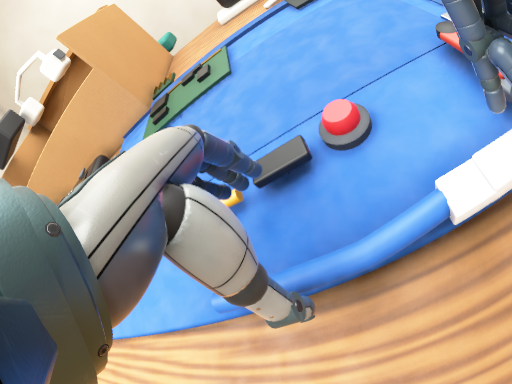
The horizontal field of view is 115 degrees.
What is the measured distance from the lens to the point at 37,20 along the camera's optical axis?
1.089m

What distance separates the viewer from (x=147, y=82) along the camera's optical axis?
26.71 inches

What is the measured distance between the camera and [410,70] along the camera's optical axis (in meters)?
0.209

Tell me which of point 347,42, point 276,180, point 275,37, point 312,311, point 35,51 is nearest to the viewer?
point 312,311

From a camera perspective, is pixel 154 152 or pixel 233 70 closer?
pixel 154 152

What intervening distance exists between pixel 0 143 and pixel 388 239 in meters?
1.176

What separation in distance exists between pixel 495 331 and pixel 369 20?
387 mm

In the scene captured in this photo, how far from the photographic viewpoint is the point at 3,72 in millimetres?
1256

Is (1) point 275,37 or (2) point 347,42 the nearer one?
(2) point 347,42

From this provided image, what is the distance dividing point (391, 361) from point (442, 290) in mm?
58

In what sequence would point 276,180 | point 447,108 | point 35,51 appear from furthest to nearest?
point 35,51 → point 276,180 → point 447,108

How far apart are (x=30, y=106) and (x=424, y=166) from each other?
1.226 meters

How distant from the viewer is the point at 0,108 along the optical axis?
1.482 meters

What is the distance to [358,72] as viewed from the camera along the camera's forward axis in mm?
250

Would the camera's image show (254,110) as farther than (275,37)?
No

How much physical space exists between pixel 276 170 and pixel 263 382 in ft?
0.606

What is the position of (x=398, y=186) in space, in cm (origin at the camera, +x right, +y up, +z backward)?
(10.8, 0.4, -17.3)

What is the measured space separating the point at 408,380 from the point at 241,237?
150mm

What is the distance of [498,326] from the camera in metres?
0.092

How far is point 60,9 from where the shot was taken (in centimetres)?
110.9

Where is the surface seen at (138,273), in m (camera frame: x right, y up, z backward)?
(-0.031, -0.022, -0.061)

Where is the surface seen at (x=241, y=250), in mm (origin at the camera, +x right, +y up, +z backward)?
(-5, -21, -91)

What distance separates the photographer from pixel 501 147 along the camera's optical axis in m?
0.102
